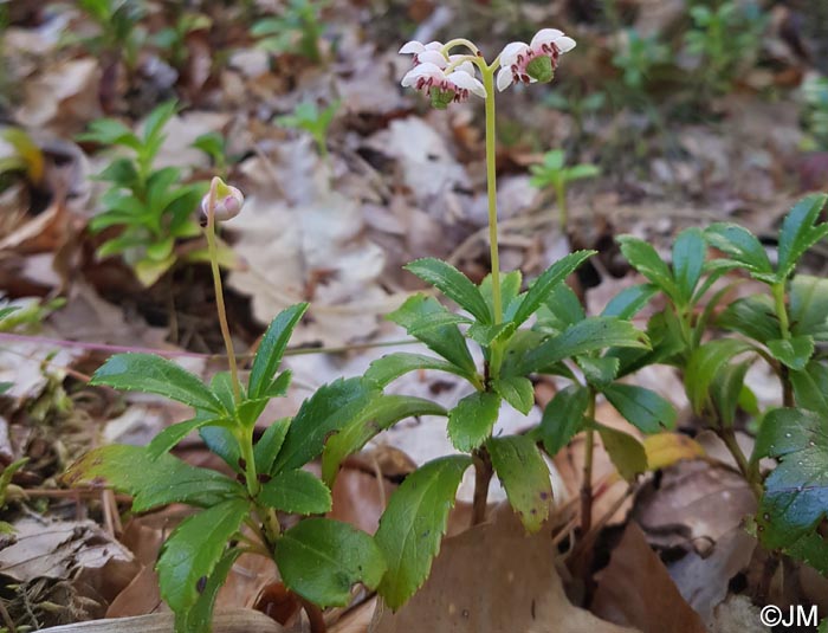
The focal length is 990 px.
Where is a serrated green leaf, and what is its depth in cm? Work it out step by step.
Location: (150, 477)
Opposite edges: (72, 465), (243, 493)
Apparent size = √((243 − 72)² + (493 − 465)²) = 173 px
Actual size ≈ 4.4 cm
Depth = focal length × actual size / apparent size = 990 × 4.4 / 173 = 25.2 cm
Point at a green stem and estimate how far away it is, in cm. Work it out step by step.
Location: (219, 292)
Opposite edges: (214, 181), (238, 401)
Apparent size = √((238 − 214)² + (401 − 181)²) = 221 px
Actual size ≈ 5.3 cm
Depth = focal length × actual size / apparent size = 990 × 5.3 / 221 = 23.7 cm
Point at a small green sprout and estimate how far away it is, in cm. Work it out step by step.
Location: (560, 179)
Opposite edges: (555, 149), (565, 228)
Apparent size = √((565 − 555)² + (228 − 149)²) = 80 px
Actual size ≈ 3.9 cm
Depth = focal length × actual size / apparent size = 990 × 3.9 / 80 = 48.3 cm
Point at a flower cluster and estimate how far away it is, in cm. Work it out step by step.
Location: (463, 69)
Opposite edges: (402, 79), (574, 46)
Apparent size = √((574 − 402)² + (79 − 46)²) = 175 px
Actual size ≈ 4.3 cm
Depth = focal length × actual size / apparent size = 990 × 4.3 / 175 = 24.3 cm
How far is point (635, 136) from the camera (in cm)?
60.3
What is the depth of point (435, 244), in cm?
47.9
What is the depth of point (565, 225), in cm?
49.3
